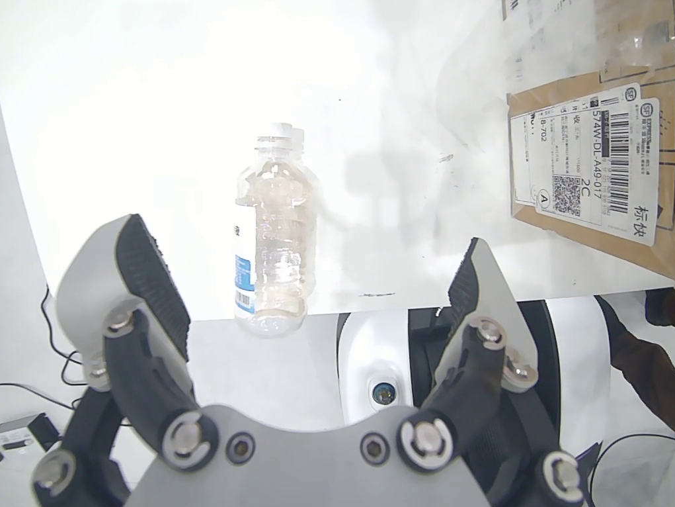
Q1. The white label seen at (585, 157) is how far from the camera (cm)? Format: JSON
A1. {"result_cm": 19.4}

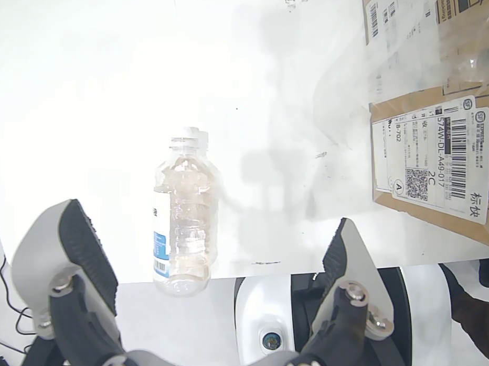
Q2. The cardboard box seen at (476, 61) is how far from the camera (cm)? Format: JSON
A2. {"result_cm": 14.2}

